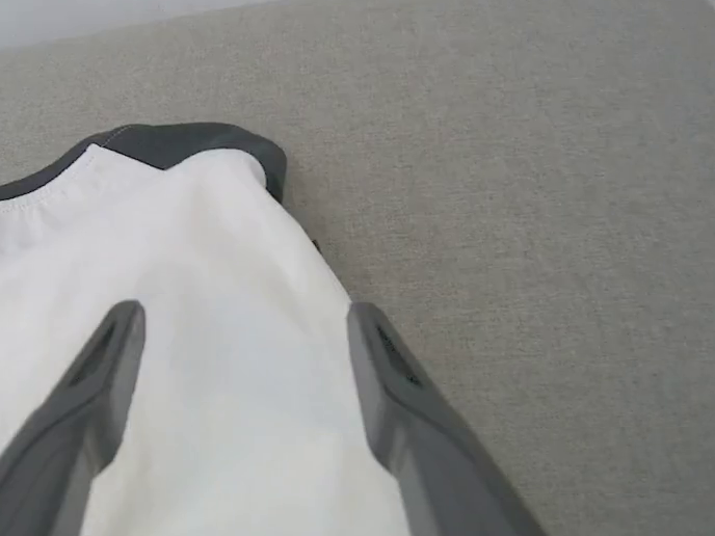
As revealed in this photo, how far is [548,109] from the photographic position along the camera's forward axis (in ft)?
1.101

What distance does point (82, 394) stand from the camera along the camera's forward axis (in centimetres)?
7.4

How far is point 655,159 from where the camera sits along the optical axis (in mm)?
321

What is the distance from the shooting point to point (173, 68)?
35.1 cm

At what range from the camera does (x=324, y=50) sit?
359mm

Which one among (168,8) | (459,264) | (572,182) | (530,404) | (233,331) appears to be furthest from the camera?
(168,8)

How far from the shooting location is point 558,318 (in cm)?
26.7

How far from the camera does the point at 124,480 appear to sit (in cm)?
20.1

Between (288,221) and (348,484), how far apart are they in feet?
0.348

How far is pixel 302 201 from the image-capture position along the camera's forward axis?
28.8cm

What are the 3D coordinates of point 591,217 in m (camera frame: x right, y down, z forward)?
(0.119, -0.027, 0.296)

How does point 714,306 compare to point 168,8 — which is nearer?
point 714,306

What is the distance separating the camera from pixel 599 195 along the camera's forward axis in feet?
0.998

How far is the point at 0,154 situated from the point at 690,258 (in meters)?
0.407

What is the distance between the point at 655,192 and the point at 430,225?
0.402 feet

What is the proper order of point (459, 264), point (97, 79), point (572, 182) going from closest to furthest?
point (459, 264) → point (572, 182) → point (97, 79)

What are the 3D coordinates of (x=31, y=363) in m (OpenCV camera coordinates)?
(-0.145, 0.044, 0.206)

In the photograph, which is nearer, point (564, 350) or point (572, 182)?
point (564, 350)

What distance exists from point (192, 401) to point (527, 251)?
0.594 feet

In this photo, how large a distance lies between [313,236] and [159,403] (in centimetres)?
11.8

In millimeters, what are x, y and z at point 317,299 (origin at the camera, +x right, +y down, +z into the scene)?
(-17, 13, 211)

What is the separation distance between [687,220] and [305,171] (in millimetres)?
201

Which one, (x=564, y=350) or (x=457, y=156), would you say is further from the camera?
(x=457, y=156)
